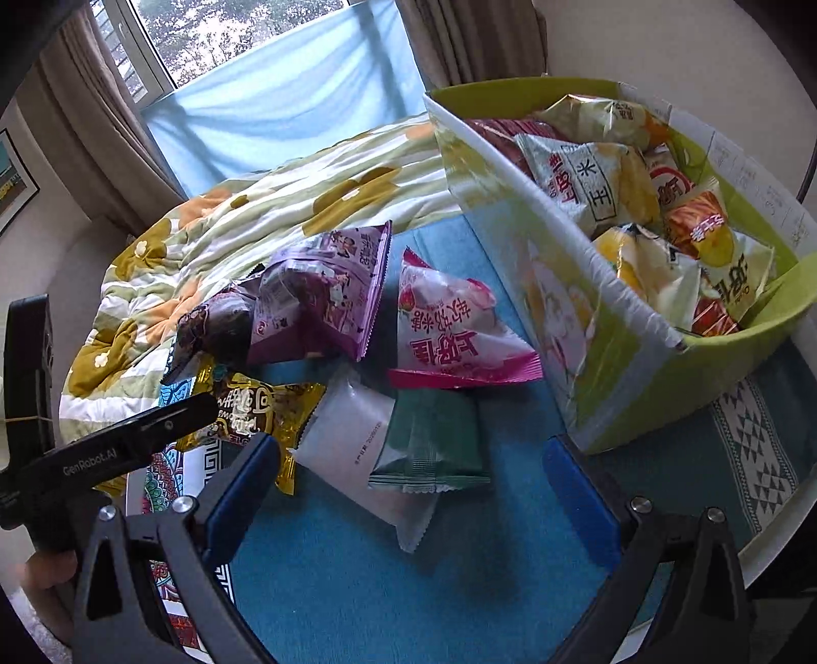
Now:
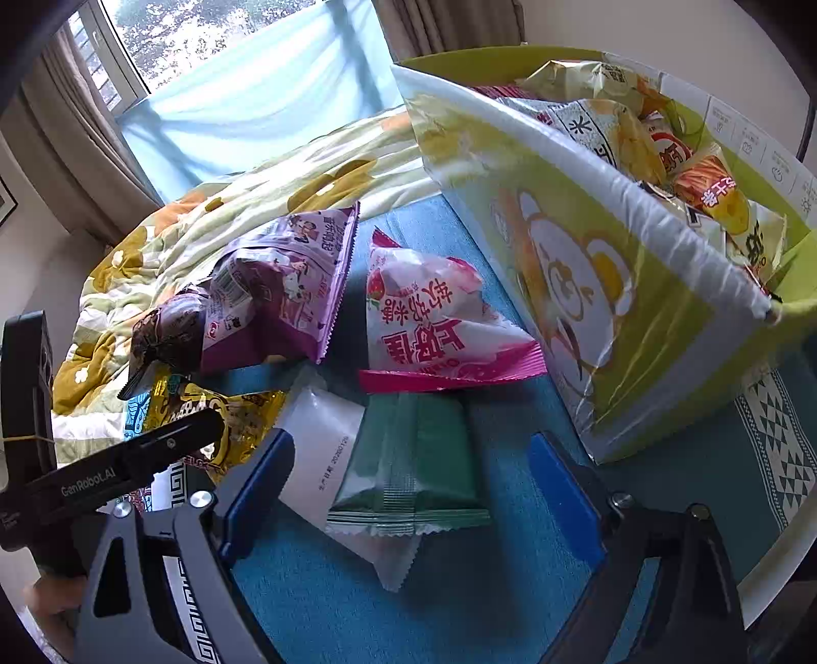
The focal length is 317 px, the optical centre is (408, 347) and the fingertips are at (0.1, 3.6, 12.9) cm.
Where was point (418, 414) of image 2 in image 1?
[438, 407]
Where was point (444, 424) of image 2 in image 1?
[458, 415]
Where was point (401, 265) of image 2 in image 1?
[430, 284]
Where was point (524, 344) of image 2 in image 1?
[526, 354]
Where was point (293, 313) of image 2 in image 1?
[338, 318]
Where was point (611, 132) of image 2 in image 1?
[613, 175]
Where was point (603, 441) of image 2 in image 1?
[585, 434]
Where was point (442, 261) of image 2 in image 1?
[463, 283]
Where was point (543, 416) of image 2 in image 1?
[539, 411]
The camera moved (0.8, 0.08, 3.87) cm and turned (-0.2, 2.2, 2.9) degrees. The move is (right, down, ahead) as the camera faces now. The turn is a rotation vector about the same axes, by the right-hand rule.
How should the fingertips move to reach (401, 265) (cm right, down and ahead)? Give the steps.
Match in image 1: (430, 284)
Lens distortion: small
With the camera's turn undone = (430, 284) rotated by (0.2, -2.2, -2.9) degrees = (415, 282)
Shift in y = 282 − 265 = 17 px
Pixels from centre = 282 − 347 = -65 px
Depth = (focal length × move down − pixels from centre × move ahead) ÷ shift = (317 × 0.08 − (-65) × 3.87) ÷ 17 = (25.36 − (-251.55)) ÷ 17 = 276.91 ÷ 17 = 16.3 cm
Right of the camera = (x − centre x) × depth ÷ focal length = (401 − 408) × 16.3 ÷ 317 = -0.4 cm
Down from the camera = (y − centre y) × depth ÷ focal length = (265 − 347) × 16.3 ÷ 317 = -4.2 cm
From the fingertips = (right, down, depth) − fingertips = (-0.4, -4.2, 16.3) − (0.1, 3.6, 12.9) = (-0.5, -7.8, 3.4) cm
Between the fingers? no
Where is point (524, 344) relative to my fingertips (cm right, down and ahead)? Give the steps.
Match in image 1: (526, 354)
Lens distortion: too large to triangulate
Depth ≈ 14.8 cm
Right of the camera ≈ 5.7 cm
Down from the camera ≈ -0.1 cm
From the fingertips = (right, down, depth) − fingertips = (5.7, -0.1, 14.8) − (0.1, 3.6, 12.9) = (5.6, -3.7, 1.9) cm
Between the fingers? no
